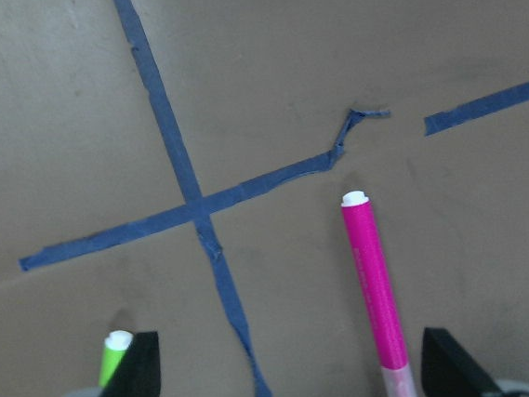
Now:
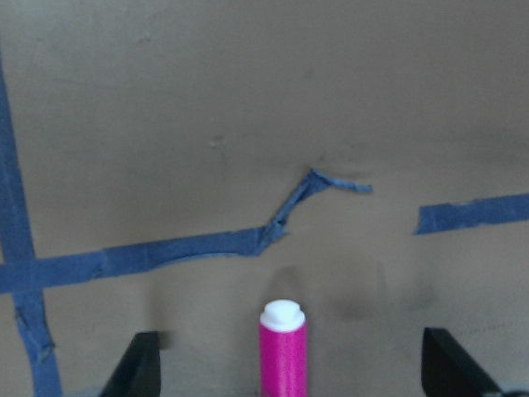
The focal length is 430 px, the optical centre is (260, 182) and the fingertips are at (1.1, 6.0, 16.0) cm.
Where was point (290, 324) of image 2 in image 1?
[360, 201]
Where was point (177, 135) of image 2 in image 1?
[267, 107]
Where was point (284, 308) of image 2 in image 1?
[354, 194]
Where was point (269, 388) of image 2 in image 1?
[356, 245]
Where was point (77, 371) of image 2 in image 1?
[238, 261]
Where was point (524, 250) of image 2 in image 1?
[500, 131]
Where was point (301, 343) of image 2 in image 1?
[370, 213]
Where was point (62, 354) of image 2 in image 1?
[227, 252]
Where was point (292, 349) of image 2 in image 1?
[366, 217]
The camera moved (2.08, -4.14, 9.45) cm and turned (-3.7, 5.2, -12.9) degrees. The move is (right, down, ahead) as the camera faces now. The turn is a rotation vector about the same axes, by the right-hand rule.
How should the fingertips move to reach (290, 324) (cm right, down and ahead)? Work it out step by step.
Same point in image 1: (360, 201)
Lens distortion: small
With the camera's turn undone = (360, 201) rotated by (3.7, -5.2, 12.9) degrees = (316, 190)
Shift in y = 190 - 324 = -134 px
Pixels from centre = 190 - 182 = 8 px
Depth = (focal length * move down - pixels from centre * move ahead) / shift = (430 * (-4.14) - 8 * 9.45) / (-134) = (-1780.2 - 75.6) / (-134) = -1855.8 / (-134) = 13.8 cm
Right of the camera = (x - centre x) * depth / focal length = (290 - 260) * 13.8 / 430 = 1.0 cm
Down from the camera = (y - centre y) * depth / focal length = (324 - 182) * 13.8 / 430 = 4.6 cm
Offset = (right, down, depth) - fingertips = (1.0, 4.6, 13.8) - (1.1, 6.0, 16.0) = (-0.1, -1.4, -2.2) cm
If I closed now, would that point be between the fingertips? maybe
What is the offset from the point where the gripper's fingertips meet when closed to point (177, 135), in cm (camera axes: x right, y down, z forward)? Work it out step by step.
Same point in image 1: (267, 107)
Lens distortion: small
With the camera's turn undone = (267, 107) rotated by (3.7, -5.2, 12.9) degrees = (248, 77)
Shift in x = 248 - 177 = 71 px
Pixels from centre = 248 - 260 = -12 px
Depth = (focal length * move right - pixels from centre * move ahead) / shift = (430 * 2.08 - (-12) * 9.45) / 71 = (894.4 - (-113.4)) / 71 = 1007.8 / 71 = 14.2 cm
Right of the camera = (x - centre x) * depth / focal length = (177 - 260) * 14.2 / 430 = -2.7 cm
Down from the camera = (y - centre y) * depth / focal length = (135 - 182) * 14.2 / 430 = -1.6 cm
Offset = (right, down, depth) - fingertips = (-2.7, -1.6, 14.2) - (1.1, 6.0, 16.0) = (-3.8, -7.6, -1.8) cm
If I closed now, would that point be between the fingertips? no
